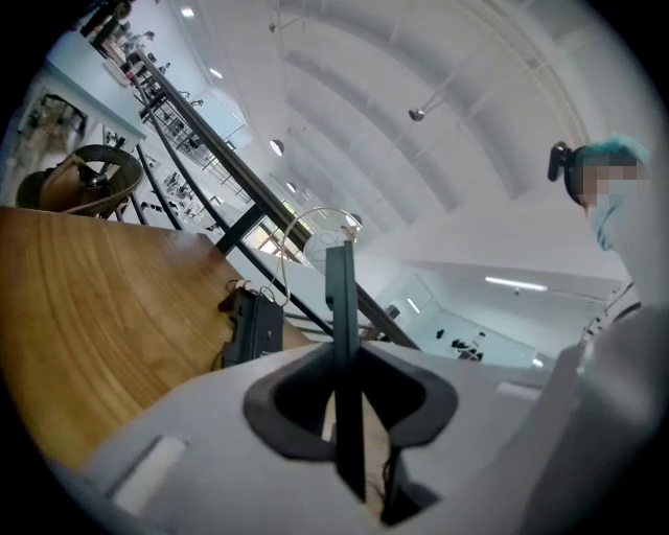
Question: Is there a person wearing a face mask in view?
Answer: Yes, on the right.

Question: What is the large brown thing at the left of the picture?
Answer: It is a wooden surface, probably a tabletop.

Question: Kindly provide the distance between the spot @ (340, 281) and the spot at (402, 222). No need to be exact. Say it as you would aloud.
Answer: four hundred eighty-eight centimetres

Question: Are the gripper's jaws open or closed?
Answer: The gripper looks closed, with its jaws together in the middle.

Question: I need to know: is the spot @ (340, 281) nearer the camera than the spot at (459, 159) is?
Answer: yes

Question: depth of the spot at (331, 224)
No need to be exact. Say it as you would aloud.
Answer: five hundred eighty-one centimetres

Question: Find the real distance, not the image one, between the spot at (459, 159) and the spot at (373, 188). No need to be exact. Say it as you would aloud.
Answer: two hundred fifty-one centimetres

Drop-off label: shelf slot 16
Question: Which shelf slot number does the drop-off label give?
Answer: Slot 16

